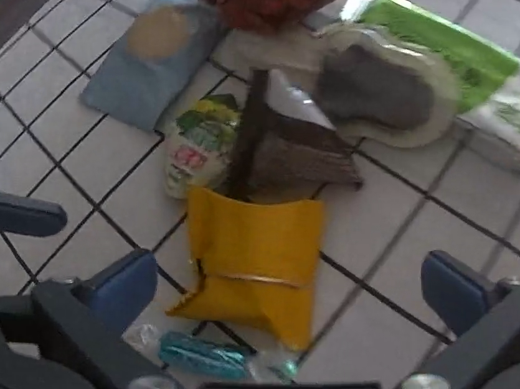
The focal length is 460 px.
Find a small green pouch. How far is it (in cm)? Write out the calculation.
Position in the image: (202, 140)
Edge pixels: (189, 189), (209, 94)
Span in the image = sqrt((209 - 189)^2 + (189 - 94)^2) = 97 px
Real span: about 4.5 cm
Depth = focal length * real span / span in the image = 460 * 4.5 / 97 = 21.3 cm
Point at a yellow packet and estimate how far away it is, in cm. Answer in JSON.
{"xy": [259, 251], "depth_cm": 16.4}
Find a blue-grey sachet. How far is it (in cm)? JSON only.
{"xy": [157, 60], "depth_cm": 22.9}
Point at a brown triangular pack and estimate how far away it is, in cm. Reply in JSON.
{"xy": [302, 153], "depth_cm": 17.9}
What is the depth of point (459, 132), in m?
0.198
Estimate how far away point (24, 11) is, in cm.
145.3
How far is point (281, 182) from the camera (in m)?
0.190
